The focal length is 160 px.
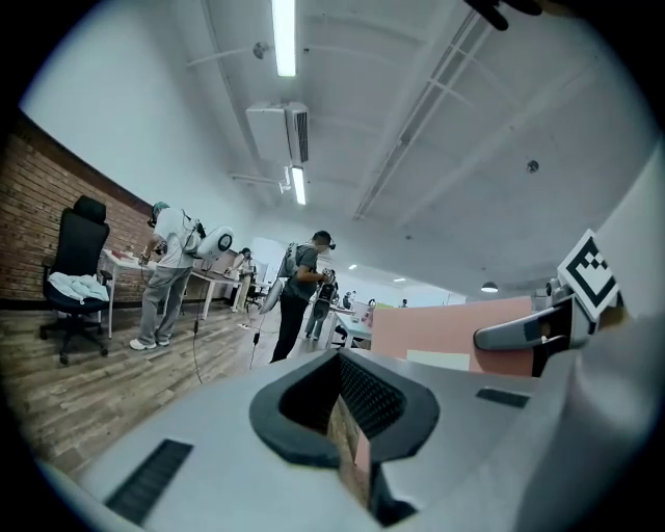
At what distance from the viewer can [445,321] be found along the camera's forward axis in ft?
0.67

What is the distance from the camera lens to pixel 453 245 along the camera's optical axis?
468.0 centimetres

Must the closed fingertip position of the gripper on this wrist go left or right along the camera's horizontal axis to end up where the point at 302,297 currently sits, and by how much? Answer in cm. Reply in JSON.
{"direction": "left", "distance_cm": 35.3}

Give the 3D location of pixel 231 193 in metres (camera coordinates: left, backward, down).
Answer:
(2.311, -2.898, -1.649)

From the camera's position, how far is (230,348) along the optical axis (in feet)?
5.51

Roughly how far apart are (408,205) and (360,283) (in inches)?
143.41

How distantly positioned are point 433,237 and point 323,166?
407.2 centimetres

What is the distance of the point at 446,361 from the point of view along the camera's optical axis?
184mm

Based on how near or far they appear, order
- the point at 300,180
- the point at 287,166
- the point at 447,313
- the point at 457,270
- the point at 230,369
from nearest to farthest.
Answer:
the point at 447,313
the point at 230,369
the point at 287,166
the point at 300,180
the point at 457,270

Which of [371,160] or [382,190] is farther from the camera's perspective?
[382,190]

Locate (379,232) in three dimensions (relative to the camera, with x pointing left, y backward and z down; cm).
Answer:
(-134.3, -466.2, -111.2)

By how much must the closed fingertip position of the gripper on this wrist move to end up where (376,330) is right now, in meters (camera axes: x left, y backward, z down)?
(-0.072, -0.183, 0.070)

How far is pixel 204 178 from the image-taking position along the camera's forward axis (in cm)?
201.8

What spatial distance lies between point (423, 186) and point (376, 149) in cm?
138.3

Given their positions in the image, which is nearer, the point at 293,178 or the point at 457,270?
the point at 293,178

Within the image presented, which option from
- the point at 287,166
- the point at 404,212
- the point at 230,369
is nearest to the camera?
the point at 230,369

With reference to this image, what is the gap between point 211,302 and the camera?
309.3cm

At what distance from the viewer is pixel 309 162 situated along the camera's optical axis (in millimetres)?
2818

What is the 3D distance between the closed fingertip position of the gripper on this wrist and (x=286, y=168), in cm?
290.2

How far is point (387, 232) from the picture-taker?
15.310ft

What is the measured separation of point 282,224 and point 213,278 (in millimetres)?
2668

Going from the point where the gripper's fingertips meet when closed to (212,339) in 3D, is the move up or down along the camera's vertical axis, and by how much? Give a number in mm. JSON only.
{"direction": "down", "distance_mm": 902}

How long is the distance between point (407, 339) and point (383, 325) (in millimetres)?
54

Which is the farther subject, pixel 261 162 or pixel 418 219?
pixel 418 219

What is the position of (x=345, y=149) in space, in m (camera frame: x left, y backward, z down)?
(-0.166, -2.372, -2.102)

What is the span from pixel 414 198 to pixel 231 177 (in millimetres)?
4091

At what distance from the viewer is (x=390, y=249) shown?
4700mm
